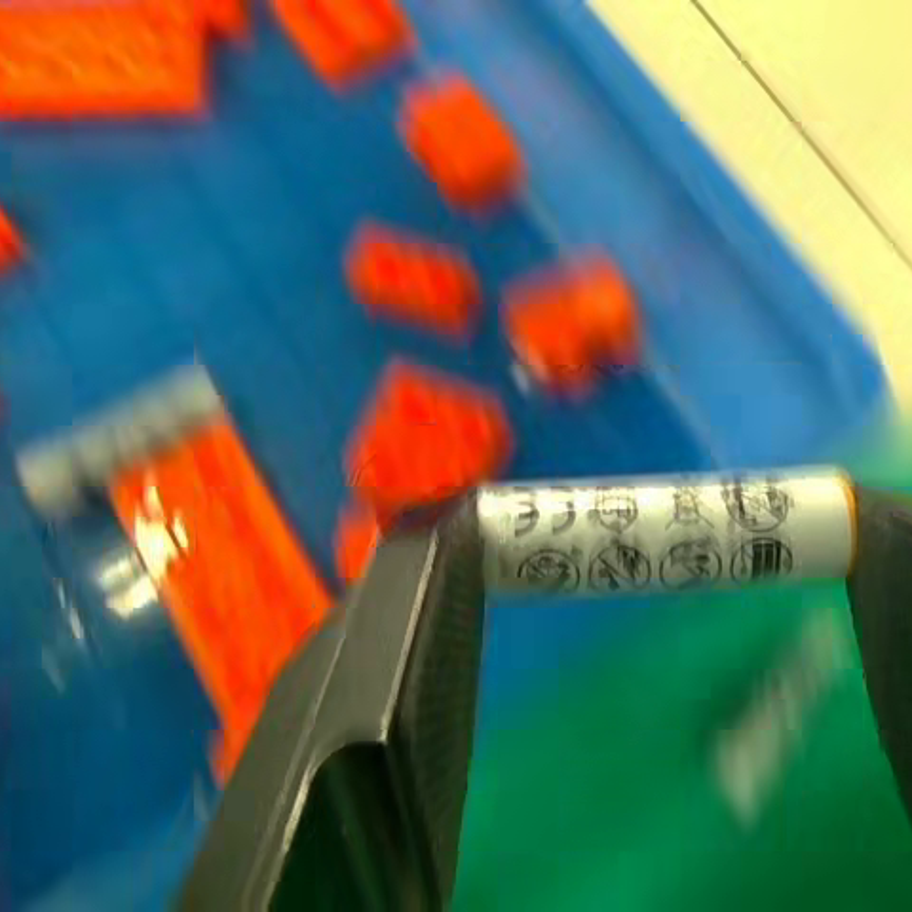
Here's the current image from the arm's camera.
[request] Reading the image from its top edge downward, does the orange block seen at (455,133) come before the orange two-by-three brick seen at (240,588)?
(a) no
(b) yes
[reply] b
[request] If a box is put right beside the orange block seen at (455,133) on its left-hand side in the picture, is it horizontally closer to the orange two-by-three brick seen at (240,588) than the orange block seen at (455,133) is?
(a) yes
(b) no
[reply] a
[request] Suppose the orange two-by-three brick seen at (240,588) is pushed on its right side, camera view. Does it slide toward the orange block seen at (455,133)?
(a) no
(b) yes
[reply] a
